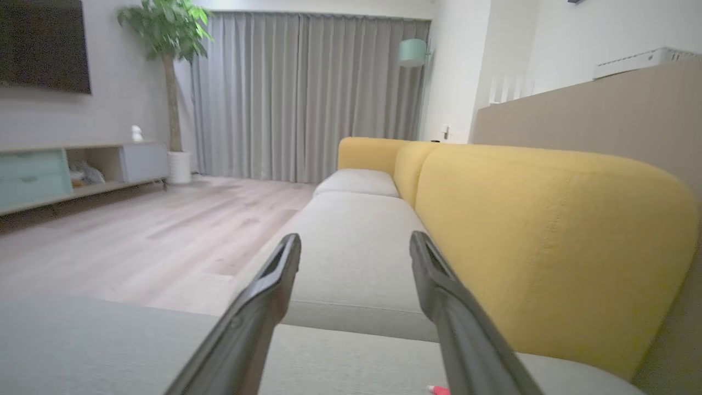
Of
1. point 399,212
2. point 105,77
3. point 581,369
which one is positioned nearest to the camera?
point 581,369

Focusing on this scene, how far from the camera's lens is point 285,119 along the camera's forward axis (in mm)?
3504

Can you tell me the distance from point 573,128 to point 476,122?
0.864m

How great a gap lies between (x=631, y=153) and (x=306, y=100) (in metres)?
3.374

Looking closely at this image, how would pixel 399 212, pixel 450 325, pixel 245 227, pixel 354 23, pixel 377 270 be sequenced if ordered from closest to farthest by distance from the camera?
1. pixel 450 325
2. pixel 377 270
3. pixel 399 212
4. pixel 245 227
5. pixel 354 23

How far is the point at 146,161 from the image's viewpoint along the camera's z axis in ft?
7.918

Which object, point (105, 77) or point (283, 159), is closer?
point (105, 77)

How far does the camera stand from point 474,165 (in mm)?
813

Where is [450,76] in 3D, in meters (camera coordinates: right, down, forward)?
(0.789, -1.143, 2.141)

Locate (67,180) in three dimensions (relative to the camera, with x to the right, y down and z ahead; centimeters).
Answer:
(-193.5, -26.8, 175.7)

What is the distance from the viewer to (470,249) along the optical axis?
0.700 metres

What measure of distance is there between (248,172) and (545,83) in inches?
132.88

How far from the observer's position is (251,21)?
3.209 metres

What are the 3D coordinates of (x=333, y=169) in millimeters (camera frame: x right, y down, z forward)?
(-250, -680, 3655)

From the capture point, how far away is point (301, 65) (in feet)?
10.899

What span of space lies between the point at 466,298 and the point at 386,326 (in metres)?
0.513

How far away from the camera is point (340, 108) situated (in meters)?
3.442

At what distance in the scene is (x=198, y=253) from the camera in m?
1.461

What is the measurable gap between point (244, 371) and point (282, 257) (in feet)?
0.136

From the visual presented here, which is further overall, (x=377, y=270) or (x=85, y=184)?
(x=85, y=184)

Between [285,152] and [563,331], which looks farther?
[285,152]

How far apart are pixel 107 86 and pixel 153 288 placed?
2.316 m

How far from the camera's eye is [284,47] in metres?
3.272
